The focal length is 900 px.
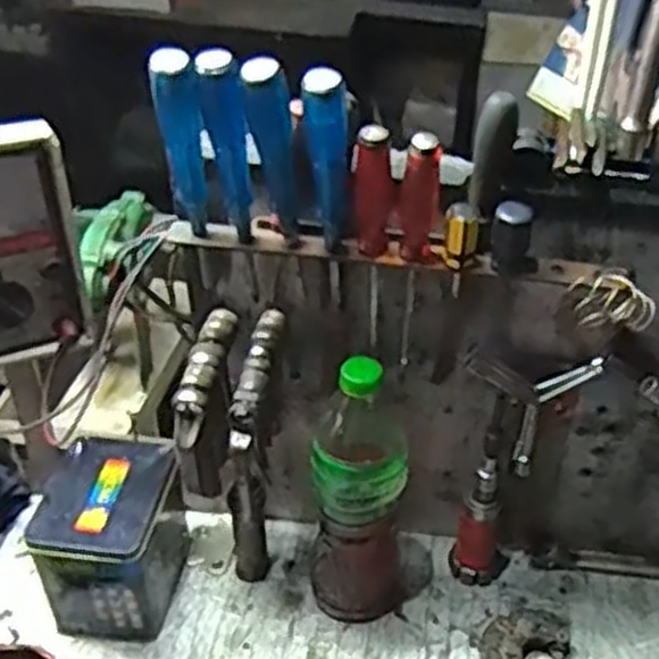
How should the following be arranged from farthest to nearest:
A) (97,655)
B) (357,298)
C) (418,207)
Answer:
(97,655)
(357,298)
(418,207)

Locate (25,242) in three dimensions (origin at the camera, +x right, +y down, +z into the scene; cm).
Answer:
(-22.0, -6.2, 69.4)

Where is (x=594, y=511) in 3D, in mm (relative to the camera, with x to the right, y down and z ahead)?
(254, 175, 830)

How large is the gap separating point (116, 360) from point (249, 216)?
665 millimetres

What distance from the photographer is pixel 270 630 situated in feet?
2.65

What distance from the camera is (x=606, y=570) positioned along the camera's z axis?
855 millimetres

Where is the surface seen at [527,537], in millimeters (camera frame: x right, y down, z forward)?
(196, 206, 861)

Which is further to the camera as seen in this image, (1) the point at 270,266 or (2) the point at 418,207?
(1) the point at 270,266

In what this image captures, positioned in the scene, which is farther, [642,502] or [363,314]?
[642,502]

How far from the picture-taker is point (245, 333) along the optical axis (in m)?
0.74

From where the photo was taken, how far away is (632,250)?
0.65 metres

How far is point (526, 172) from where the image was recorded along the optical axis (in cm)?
63.6

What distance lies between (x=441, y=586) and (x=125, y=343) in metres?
0.62

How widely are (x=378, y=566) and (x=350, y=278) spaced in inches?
10.28

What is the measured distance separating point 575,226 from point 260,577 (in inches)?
17.63

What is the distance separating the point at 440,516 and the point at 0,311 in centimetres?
44.5

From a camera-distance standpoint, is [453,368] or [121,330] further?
[121,330]

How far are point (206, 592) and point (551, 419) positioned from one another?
0.36 metres

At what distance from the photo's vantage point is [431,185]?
1.999 ft

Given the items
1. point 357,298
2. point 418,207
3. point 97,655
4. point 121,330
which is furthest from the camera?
point 121,330

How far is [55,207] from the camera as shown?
69.4cm

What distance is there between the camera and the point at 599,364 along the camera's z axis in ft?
2.30

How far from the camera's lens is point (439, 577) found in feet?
2.79
